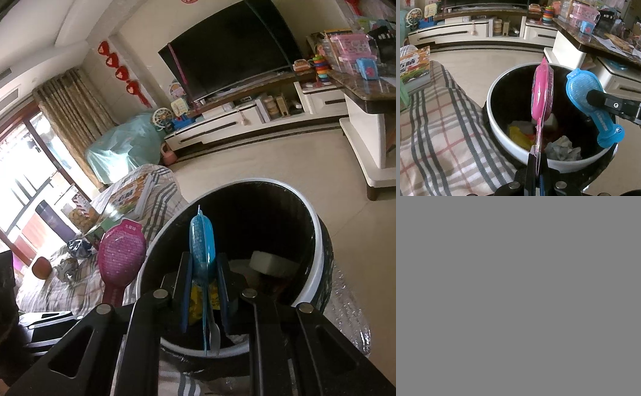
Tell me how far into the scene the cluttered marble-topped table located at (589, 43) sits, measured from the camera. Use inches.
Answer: In camera coordinates, the cluttered marble-topped table located at (589, 43) has a depth of 27.8 in.
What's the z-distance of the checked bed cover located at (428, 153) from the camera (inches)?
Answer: From the look of it, the checked bed cover located at (428, 153) is 5.4 in from the camera.
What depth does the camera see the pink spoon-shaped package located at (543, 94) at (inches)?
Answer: The estimated depth of the pink spoon-shaped package located at (543, 94) from the camera is 4.2 in.
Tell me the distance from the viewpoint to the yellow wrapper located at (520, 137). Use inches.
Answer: From where the picture was taken, the yellow wrapper located at (520, 137) is about 8.6 in away.
